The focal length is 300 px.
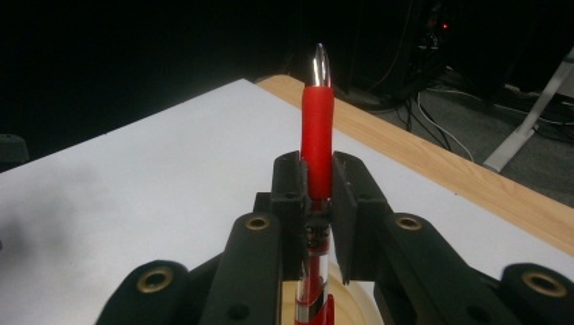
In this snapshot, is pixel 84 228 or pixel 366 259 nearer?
pixel 366 259

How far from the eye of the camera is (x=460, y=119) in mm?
1567

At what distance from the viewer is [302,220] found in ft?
0.249

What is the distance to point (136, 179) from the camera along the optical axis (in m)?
0.358

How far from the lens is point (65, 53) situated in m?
0.502

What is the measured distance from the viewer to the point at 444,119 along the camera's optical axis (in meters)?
1.573

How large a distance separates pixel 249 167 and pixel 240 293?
12.77 inches

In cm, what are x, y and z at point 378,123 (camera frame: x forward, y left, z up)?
(47.4, -14.8, 6.2)

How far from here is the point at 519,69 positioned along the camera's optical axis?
137.6 cm

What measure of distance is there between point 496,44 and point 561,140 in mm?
564

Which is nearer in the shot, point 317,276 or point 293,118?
point 317,276

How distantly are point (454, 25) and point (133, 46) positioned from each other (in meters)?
1.793

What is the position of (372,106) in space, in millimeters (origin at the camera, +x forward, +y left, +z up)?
(1648, -484, 314)

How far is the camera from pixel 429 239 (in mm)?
63

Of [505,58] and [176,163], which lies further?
[505,58]

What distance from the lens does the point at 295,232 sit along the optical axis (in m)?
0.076

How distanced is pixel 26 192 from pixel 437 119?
168.5cm
